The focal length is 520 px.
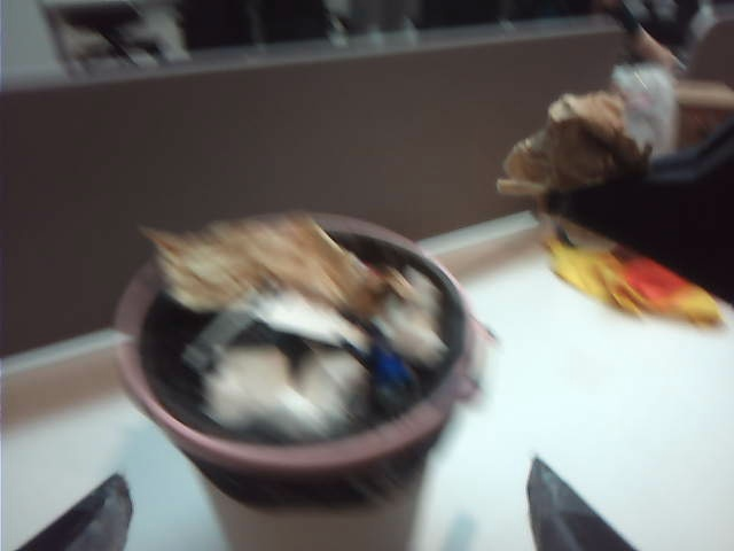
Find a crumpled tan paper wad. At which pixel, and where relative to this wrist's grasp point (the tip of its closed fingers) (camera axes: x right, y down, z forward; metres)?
(578, 137), offset (0.089, -0.093, 0.111)

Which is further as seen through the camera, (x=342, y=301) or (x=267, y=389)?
(x=342, y=301)

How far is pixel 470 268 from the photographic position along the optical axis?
902mm

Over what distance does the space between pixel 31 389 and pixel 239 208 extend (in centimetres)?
34.8

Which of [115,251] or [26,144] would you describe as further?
[115,251]

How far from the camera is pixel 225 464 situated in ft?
0.97

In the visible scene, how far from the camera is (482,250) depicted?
3.113ft

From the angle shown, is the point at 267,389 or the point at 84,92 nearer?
the point at 267,389

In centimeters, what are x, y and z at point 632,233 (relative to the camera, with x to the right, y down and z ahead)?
(10.6, -1.8, 21.7)

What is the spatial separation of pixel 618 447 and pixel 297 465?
18.47 inches

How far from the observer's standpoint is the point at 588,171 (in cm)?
21.3

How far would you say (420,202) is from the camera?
834 mm

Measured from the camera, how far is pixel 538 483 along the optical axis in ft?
0.29

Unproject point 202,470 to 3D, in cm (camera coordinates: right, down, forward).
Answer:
(-10.8, 11.9, 32.3)

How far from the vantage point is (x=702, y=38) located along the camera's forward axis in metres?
0.97

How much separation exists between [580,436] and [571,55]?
58.1 cm

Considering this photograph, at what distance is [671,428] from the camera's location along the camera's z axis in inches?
24.94

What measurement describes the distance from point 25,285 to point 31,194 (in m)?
0.12
